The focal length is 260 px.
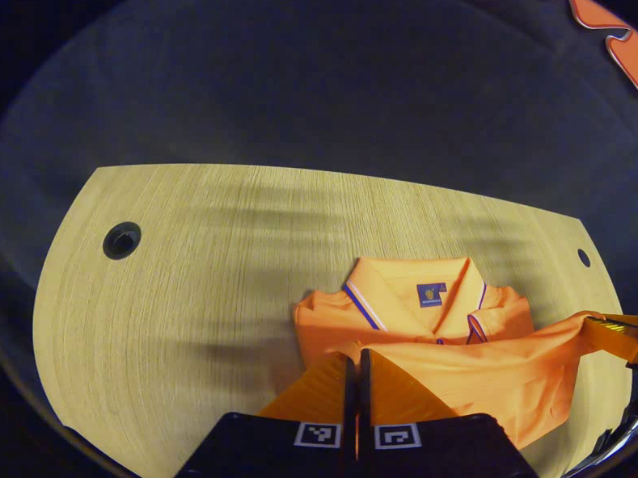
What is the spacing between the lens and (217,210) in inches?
11.59

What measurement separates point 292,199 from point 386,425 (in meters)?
0.291

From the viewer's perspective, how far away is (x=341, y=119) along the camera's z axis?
269 mm

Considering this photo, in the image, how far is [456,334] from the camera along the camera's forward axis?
8.87 inches

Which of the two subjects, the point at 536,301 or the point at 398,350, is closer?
the point at 398,350

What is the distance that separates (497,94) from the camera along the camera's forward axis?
196 millimetres

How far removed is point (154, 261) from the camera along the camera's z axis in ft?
0.796

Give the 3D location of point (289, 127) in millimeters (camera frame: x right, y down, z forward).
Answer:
(-39, -151, 285)

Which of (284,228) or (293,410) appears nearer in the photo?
(293,410)

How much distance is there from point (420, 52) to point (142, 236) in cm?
37.2

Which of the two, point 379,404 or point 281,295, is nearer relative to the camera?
point 379,404

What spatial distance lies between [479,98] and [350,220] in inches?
9.12

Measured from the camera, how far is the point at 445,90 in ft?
0.690

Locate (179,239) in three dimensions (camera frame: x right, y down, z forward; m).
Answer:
(-0.159, 0.000, 0.263)

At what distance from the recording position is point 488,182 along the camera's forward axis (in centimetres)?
35.1

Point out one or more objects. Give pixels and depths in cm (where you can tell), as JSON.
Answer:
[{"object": "orange polo shirt", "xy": [479, 377]}, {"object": "light wood table", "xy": [196, 272], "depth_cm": 24.3}]

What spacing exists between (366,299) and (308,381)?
0.144 meters

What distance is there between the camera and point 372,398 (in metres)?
0.088
